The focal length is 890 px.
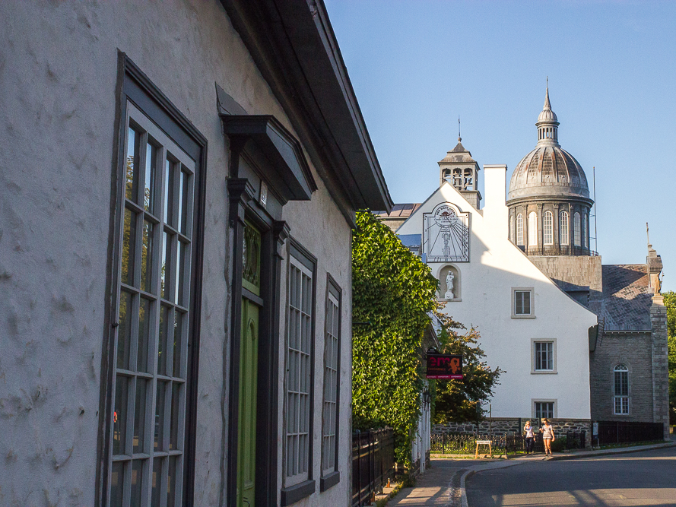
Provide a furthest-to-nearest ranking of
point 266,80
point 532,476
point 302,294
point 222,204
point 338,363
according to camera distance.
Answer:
1. point 532,476
2. point 338,363
3. point 302,294
4. point 266,80
5. point 222,204

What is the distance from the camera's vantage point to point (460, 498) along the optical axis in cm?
1624

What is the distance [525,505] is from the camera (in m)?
15.7

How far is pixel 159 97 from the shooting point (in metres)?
4.16

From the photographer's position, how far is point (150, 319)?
4.10m

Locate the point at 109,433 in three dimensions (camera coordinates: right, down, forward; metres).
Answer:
(-0.91, 0.72, 3.56)

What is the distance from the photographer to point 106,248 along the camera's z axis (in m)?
3.54

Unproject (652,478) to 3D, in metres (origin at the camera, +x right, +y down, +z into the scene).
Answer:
(7.73, 5.54, 21.86)

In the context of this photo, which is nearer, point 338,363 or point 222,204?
point 222,204

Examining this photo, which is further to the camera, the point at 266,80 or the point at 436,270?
the point at 436,270

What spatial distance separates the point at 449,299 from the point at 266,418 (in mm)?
39068

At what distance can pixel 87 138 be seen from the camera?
133 inches

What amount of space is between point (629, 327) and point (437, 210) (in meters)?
21.7

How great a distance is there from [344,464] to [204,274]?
6227mm

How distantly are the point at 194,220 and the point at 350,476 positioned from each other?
22.9 feet

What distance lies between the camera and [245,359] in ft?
20.7

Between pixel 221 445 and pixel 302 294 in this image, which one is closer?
pixel 221 445

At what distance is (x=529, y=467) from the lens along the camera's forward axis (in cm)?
2712

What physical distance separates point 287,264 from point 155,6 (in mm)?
3467

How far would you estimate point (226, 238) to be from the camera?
17.9 feet

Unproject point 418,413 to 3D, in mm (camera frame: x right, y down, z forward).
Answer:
(1744, 3471, 19265)

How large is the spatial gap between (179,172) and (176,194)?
117 mm

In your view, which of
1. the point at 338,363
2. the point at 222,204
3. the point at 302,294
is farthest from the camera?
the point at 338,363
